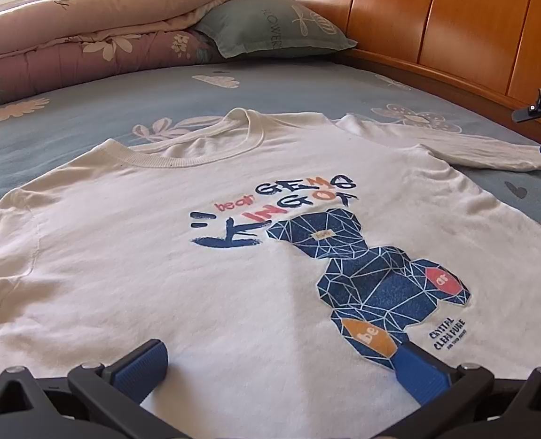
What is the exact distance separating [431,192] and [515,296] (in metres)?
0.138

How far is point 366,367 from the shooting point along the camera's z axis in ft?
0.460

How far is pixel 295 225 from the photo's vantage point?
232mm

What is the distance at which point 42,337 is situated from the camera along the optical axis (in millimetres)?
136

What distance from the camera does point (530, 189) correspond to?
0.369 meters

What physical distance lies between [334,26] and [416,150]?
795mm

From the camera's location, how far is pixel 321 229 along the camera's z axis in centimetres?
23.4

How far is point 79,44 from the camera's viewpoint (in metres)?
0.663

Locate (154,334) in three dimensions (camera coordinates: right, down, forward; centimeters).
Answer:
(-5.5, 5.3, 15.2)

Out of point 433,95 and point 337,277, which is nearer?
point 337,277

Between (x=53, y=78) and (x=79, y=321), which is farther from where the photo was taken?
(x=53, y=78)

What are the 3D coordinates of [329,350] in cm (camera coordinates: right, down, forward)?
(2.6, 5.8, 14.7)

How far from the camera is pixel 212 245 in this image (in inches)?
8.33

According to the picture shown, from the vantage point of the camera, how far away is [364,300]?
0.183 metres

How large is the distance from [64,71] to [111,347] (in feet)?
2.457

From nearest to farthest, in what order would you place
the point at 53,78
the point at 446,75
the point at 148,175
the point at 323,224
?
the point at 323,224
the point at 148,175
the point at 53,78
the point at 446,75

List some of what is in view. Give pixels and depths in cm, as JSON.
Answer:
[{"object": "pillow", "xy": [271, 24], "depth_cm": 80.4}, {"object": "bed sheet", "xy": [97, 95], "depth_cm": 54.8}, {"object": "shirt", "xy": [201, 245], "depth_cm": 21.2}]

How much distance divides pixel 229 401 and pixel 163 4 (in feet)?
3.015
